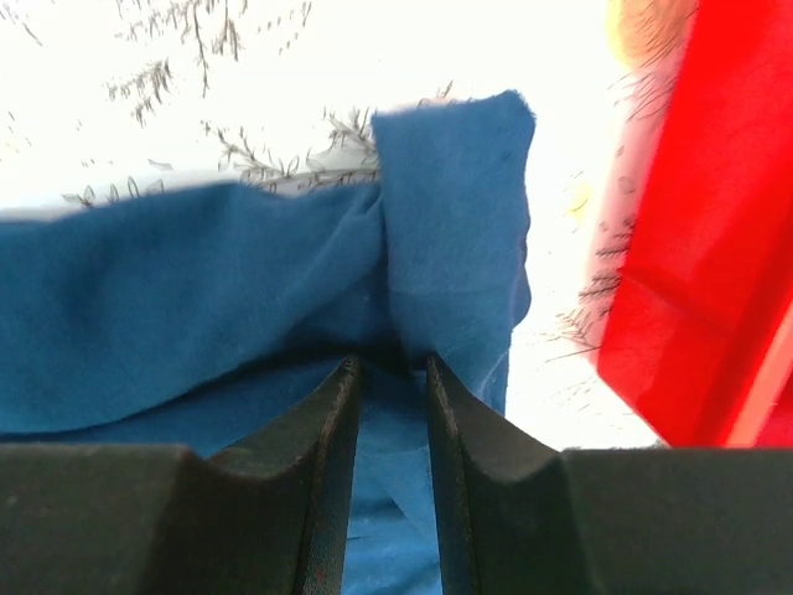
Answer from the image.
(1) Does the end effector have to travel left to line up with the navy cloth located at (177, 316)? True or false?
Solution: true
